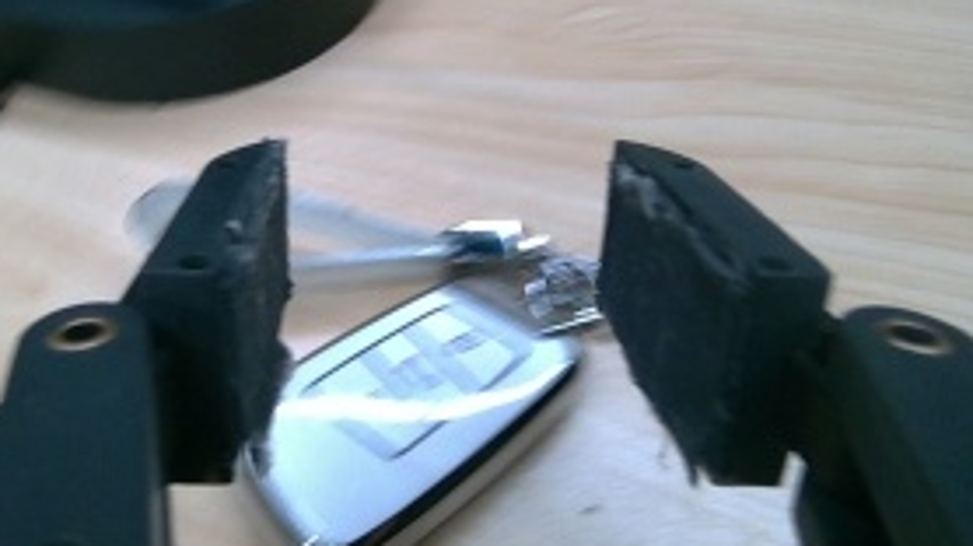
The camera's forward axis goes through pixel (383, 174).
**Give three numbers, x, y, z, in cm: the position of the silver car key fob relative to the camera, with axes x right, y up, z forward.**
(0.6, -4.3, 14.1)

